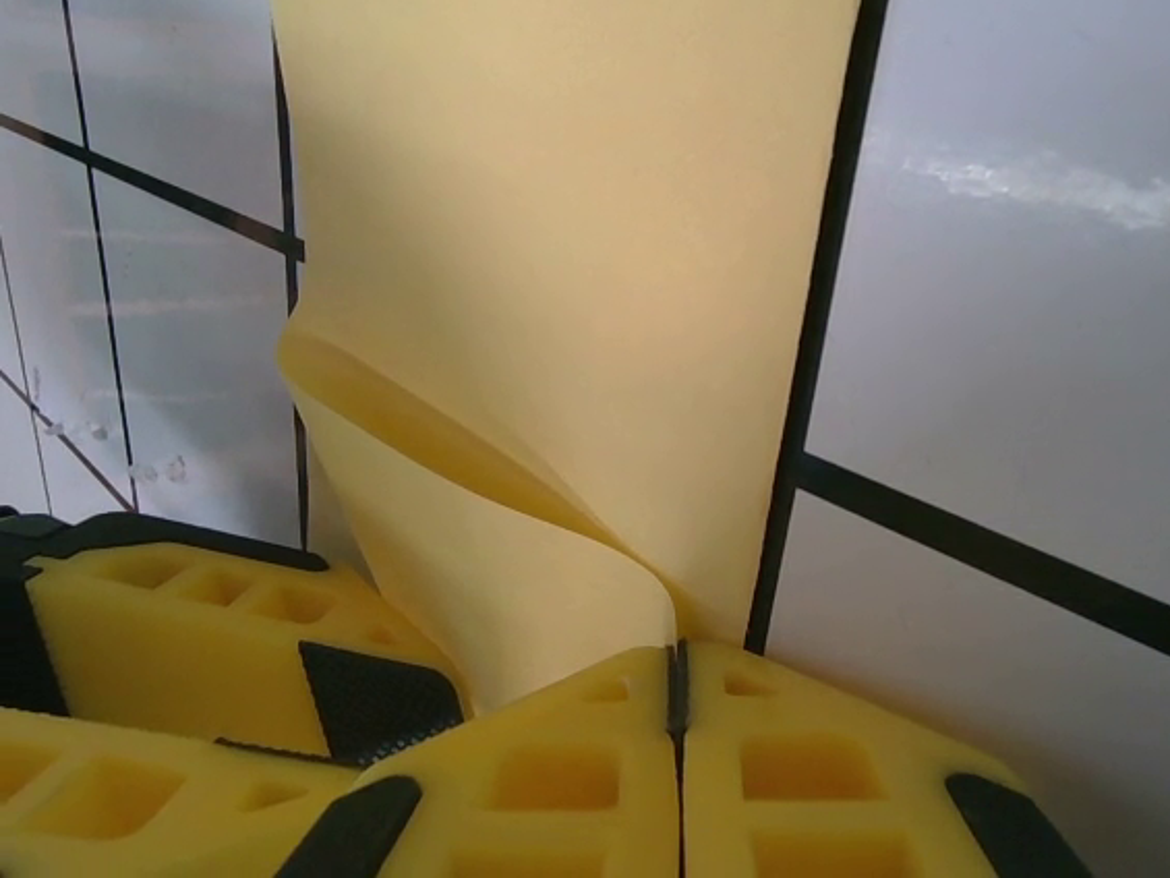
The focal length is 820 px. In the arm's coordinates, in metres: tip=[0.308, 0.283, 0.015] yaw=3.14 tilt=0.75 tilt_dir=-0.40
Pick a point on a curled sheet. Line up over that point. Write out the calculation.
Curled sheet: pixel (564, 92)
Going straight down, the gripper lands at: (699, 678)
Error right in the picture ≈ -0.015 m
Error up in the picture ≈ 0.067 m
Picture right, in the arm's axes = (cos(yaw), sin(yaw)) = (cos(3.14), sin(3.14)) = (-1.000, 0.002)
Picture up, in the arm's axes = (-sin(yaw), cos(yaw)) = (-0.002, -1.000)
Move = error right × picture right + error up × picture up = -0.015 × (-1.000, 0.002) + 0.067 × (-0.002, -1.000) = (0.015, -0.067) m
Goal = tip + move = (0.308, 0.283) + (0.015, -0.067) = (0.323, 0.216) m
Length of the move = √(0.015² + (-0.067)²) = 0.069 m
Lined up already (within 0.02 m)? 0.069 ≥ 0.02, so no
